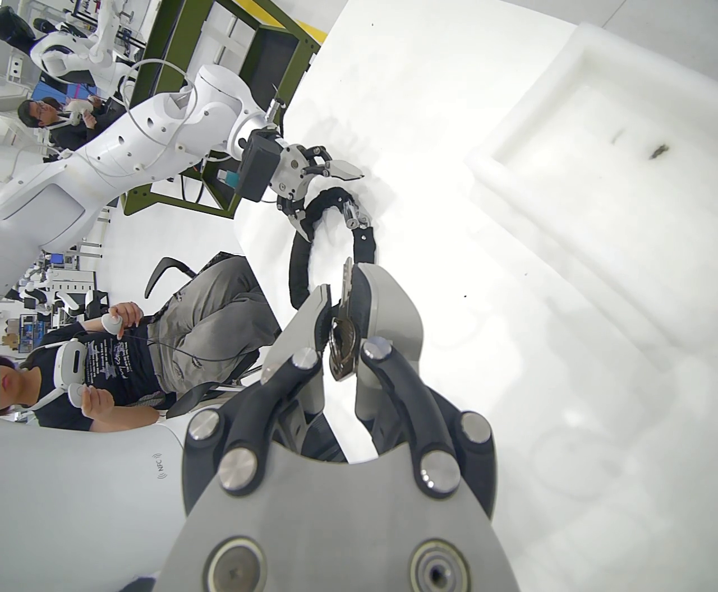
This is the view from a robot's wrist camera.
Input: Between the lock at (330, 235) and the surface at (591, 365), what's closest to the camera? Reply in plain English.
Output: The surface at (591, 365) is closer.
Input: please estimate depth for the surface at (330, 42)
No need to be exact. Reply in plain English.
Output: Maybe 49 centimeters.
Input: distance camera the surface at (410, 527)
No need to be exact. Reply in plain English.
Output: The surface at (410, 527) sits about 5 centimeters away.
